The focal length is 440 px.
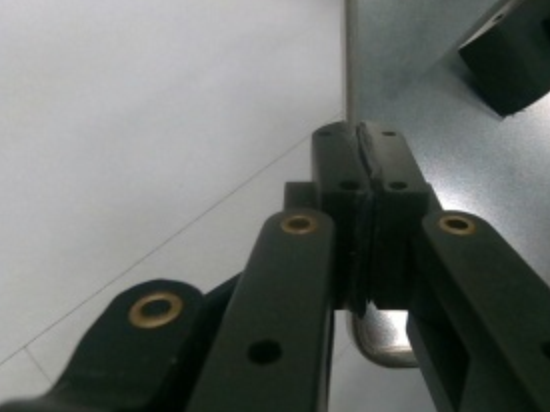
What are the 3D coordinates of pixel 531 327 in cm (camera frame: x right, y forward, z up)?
(3.1, 5.0, -1.5)

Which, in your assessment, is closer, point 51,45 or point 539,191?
point 539,191

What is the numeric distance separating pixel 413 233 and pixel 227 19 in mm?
280

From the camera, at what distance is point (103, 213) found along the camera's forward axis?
0.714ft

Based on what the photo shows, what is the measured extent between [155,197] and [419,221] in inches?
6.61

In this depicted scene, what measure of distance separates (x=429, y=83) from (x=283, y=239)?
6.7 centimetres

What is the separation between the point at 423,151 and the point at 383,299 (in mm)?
45

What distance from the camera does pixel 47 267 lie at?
7.92 inches

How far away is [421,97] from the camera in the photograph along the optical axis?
111 millimetres

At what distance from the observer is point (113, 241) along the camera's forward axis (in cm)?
20.9

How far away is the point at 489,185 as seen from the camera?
110 millimetres

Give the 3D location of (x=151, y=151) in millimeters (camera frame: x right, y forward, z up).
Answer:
(-65, 241, 30)

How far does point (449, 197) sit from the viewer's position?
11.3 centimetres

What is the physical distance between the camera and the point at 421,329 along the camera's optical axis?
0.077 metres

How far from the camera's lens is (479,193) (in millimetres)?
110

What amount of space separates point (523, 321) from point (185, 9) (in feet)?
1.065

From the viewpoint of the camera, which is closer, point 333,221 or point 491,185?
point 333,221

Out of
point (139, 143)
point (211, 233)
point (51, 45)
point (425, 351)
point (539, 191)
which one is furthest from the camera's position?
point (51, 45)

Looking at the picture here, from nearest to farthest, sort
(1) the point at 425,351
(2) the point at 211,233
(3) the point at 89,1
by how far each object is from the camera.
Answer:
1. (1) the point at 425,351
2. (2) the point at 211,233
3. (3) the point at 89,1

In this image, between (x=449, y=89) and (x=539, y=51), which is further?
(x=449, y=89)

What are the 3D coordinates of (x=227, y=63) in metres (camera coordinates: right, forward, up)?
(-0.030, 0.285, 0.093)

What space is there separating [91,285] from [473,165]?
163 millimetres

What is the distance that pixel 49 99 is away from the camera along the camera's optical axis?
10.28 inches
